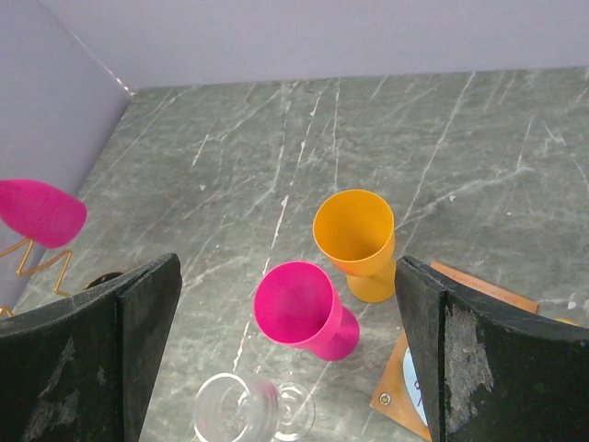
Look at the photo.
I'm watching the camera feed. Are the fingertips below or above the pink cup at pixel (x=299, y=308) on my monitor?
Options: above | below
above
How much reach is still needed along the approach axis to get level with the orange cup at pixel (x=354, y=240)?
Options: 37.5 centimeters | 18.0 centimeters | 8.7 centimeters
18.0 centimeters
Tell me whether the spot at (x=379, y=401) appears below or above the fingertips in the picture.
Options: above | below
below
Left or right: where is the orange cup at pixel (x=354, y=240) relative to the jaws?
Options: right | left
right
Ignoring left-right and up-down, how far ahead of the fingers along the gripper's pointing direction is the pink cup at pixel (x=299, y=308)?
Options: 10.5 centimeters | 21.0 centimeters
10.5 centimeters
